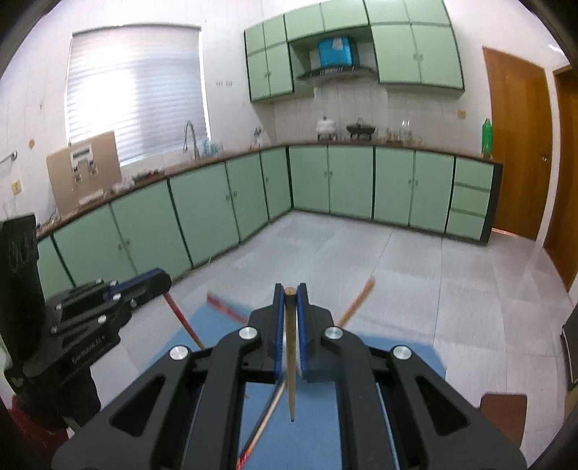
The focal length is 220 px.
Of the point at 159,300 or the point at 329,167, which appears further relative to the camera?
the point at 329,167

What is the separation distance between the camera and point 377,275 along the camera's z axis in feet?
4.60

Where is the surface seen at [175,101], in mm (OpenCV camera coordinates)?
(-1082, -1287, 1615)

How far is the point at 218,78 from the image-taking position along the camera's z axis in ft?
6.18

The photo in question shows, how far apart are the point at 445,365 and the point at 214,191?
183.7 centimetres

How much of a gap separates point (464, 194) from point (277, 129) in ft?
7.89

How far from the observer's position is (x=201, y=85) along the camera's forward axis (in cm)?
176.9

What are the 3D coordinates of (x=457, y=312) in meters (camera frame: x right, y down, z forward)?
(0.974, 0.443, 0.963)

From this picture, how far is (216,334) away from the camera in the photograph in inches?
18.94

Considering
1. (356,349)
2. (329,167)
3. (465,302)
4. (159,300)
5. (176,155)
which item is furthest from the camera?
(329,167)

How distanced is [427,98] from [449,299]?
1.92m

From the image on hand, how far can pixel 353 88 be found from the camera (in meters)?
2.01

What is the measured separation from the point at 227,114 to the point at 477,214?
2.69 meters

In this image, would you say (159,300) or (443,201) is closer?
(159,300)

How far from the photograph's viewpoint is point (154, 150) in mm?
1609

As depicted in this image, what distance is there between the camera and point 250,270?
1602 millimetres

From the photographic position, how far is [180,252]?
1476mm

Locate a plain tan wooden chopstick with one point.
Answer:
(289, 347)
